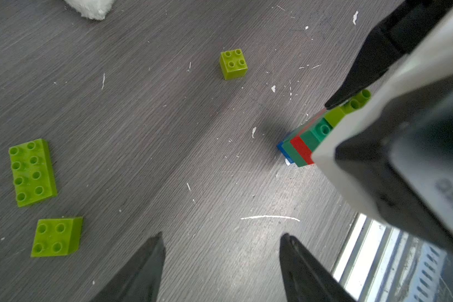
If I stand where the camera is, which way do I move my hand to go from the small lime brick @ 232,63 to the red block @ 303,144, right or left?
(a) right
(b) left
(a) right

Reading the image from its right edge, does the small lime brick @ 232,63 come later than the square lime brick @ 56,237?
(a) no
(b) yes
(a) no

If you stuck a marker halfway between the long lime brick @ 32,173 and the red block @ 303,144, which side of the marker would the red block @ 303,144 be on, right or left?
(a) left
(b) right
(b) right

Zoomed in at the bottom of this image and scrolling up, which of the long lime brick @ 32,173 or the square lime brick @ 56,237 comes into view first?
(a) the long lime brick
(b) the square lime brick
(b) the square lime brick

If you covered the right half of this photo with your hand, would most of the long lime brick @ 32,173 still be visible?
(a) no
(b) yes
(b) yes

